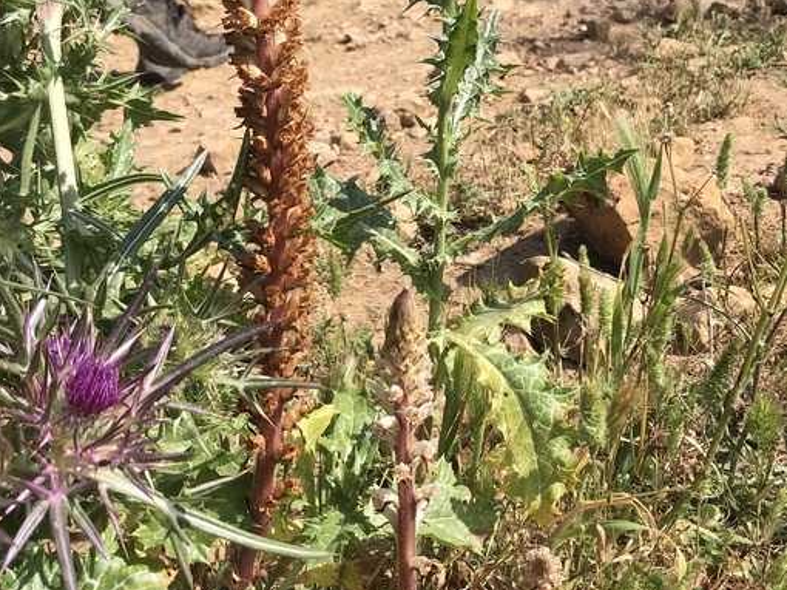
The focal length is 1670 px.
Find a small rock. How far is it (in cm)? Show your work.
Location: (665, 213)
Endpoints: (576, 221), (729, 210)
Apparent size = sqrt((729 - 576)^2 + (221 - 210)^2) = 153 px
Physical size: about 14.7 cm
Distance from the camera = focal length * physical size / apparent size = 1670 * 14.7 / 153 = 160.5 cm
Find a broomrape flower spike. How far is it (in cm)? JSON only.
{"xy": [264, 101], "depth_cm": 109.7}
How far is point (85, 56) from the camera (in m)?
1.244
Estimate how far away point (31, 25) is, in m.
1.223
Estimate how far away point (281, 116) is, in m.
1.098
